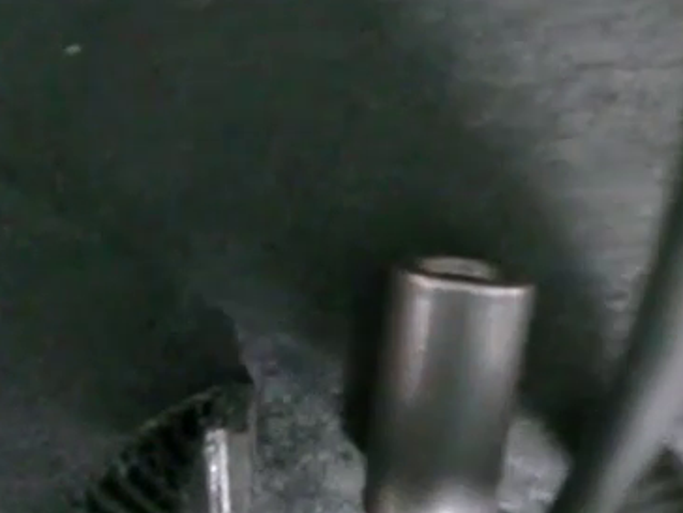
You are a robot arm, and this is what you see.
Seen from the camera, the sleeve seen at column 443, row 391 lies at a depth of 4 in.
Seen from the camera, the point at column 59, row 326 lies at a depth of 4 in.
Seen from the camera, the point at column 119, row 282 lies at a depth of 4 in.
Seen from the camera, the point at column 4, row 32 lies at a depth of 4 in.
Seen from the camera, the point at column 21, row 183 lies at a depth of 4 in.
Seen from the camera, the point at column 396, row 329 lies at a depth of 4 in.
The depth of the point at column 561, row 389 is 4 in.
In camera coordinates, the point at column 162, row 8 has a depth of 4 in.
